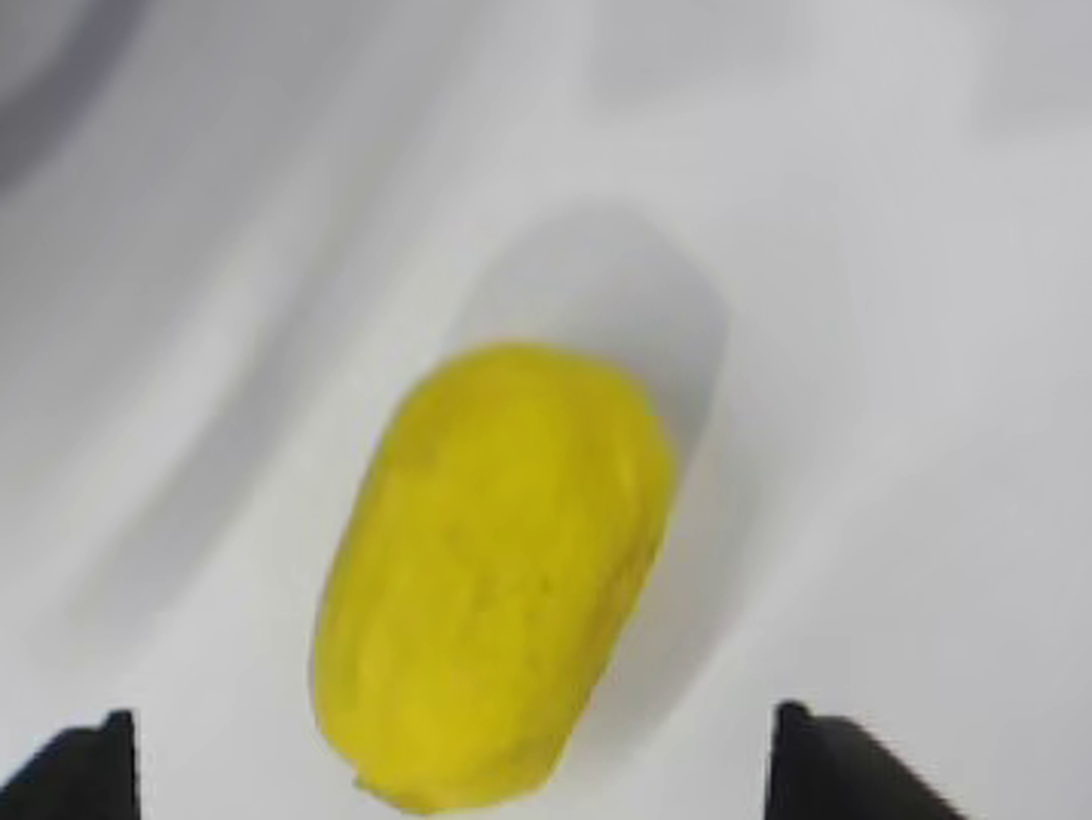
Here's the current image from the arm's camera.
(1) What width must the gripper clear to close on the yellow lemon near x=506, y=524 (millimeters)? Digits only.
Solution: 38
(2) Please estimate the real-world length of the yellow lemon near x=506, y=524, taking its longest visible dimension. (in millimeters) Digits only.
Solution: 64
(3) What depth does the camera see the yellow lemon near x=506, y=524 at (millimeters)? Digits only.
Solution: 187
